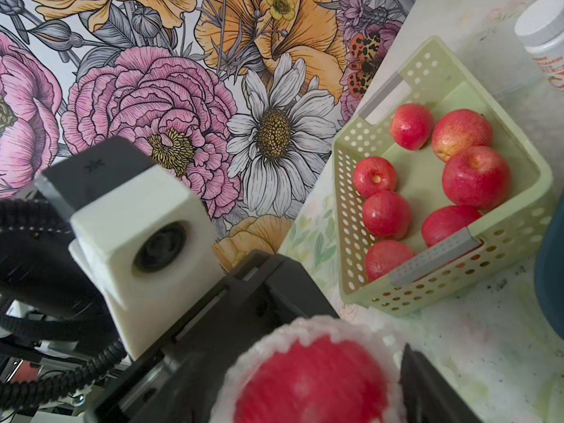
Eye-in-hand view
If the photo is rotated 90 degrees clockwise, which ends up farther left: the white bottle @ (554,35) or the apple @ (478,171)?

The apple.

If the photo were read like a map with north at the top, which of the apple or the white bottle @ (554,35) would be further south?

The apple.

